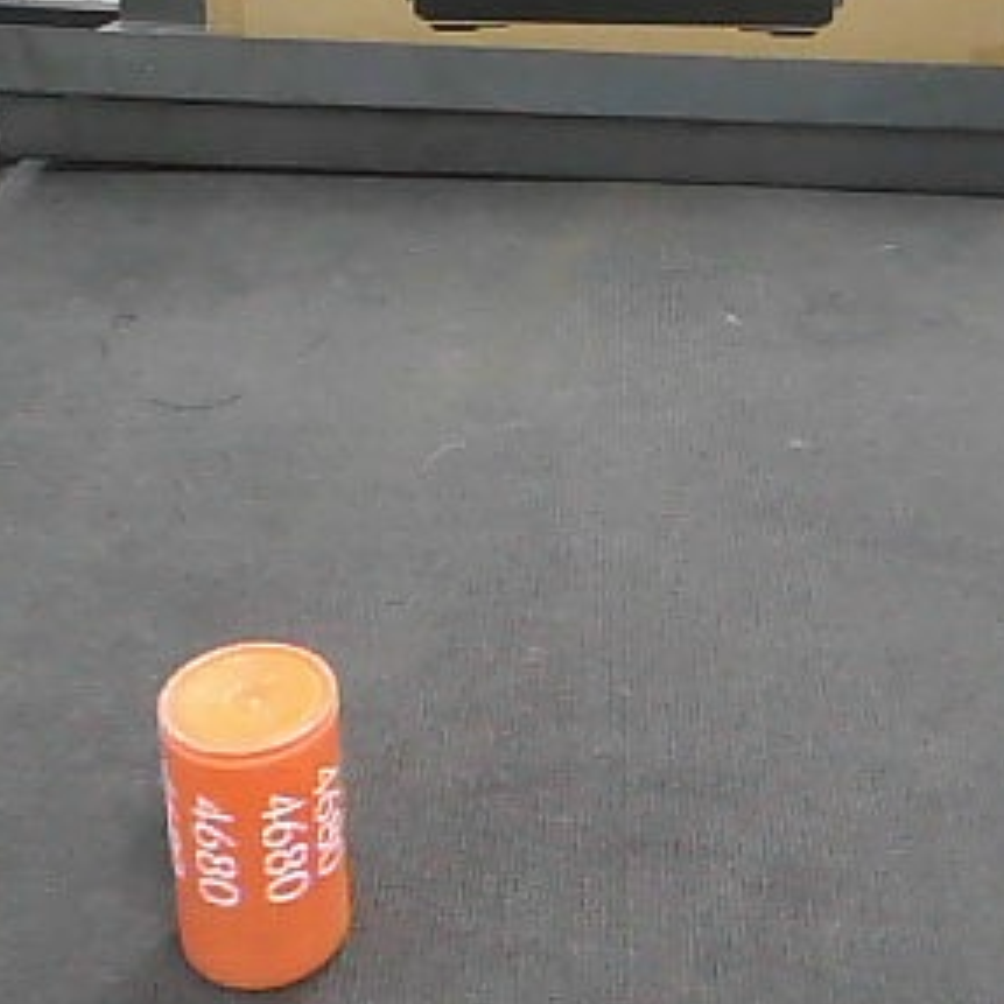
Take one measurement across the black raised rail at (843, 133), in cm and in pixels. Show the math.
True span ≈ 7.4 cm
Opposite edges: (842, 188), (846, 63)
Span in the image = sqrt((846 - 842)^2 + (188 - 63)^2) = 125 px
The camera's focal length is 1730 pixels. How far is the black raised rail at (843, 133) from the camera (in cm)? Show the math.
Depth = focal length * true span / span in the image = 1730 * 7.4 / 125 = 102.4 cm
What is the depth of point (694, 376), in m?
0.779
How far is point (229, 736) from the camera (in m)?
0.435
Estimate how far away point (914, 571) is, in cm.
64.7
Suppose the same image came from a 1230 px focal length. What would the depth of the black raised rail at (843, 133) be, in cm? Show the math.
Depth = focal length * true span / span in the image = 1230 * 7.4 / 125 = 72.8 cm
